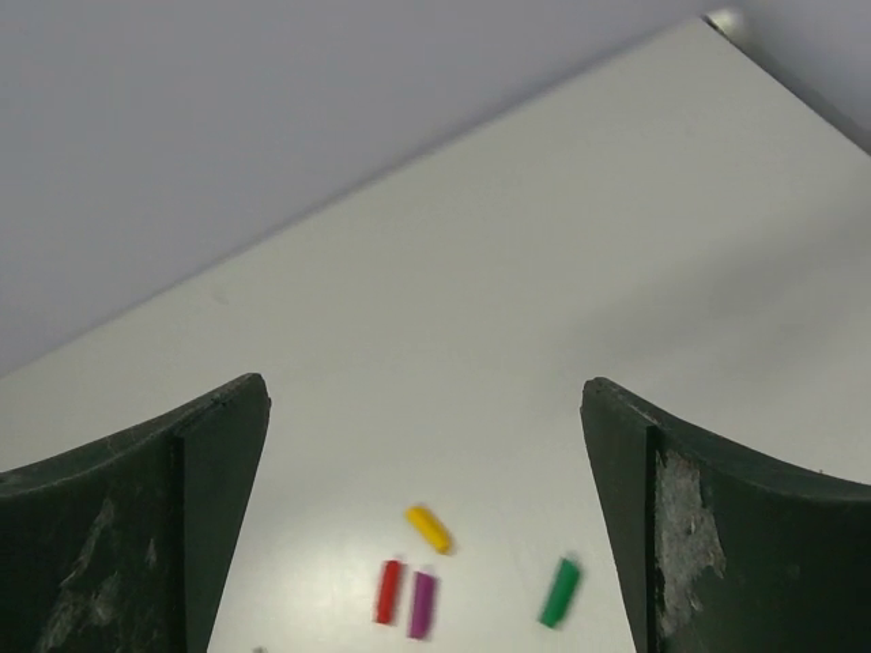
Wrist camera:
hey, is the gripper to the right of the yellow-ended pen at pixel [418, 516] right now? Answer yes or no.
yes
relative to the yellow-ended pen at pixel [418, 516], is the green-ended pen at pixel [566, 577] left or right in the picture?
right
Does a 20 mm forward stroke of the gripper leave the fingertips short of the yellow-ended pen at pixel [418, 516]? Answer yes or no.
yes
